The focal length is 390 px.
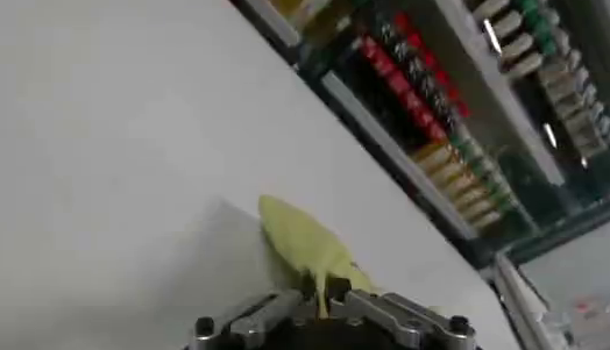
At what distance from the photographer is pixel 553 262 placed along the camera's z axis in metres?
2.41

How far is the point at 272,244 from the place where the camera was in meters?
0.28

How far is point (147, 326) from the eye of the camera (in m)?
0.17

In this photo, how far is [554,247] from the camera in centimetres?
234.2

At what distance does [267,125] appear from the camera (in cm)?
39.4

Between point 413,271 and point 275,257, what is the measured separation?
283 mm

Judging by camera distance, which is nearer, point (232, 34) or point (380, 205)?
point (232, 34)

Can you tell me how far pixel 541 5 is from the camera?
3.510ft

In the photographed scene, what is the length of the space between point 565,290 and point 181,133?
3.00 m

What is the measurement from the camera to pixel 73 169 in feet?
0.61

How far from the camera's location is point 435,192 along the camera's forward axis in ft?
4.33

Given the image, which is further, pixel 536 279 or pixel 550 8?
pixel 536 279

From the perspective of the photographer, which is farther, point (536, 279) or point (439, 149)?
point (536, 279)

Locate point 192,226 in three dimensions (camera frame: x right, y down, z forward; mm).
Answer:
(-68, 31, 228)

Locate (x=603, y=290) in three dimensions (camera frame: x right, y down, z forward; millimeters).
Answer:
(1957, 757, 2515)

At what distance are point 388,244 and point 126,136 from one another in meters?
0.35

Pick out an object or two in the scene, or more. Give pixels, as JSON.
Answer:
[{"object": "T-shirt", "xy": [307, 241]}]

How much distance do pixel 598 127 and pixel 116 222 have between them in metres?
1.51
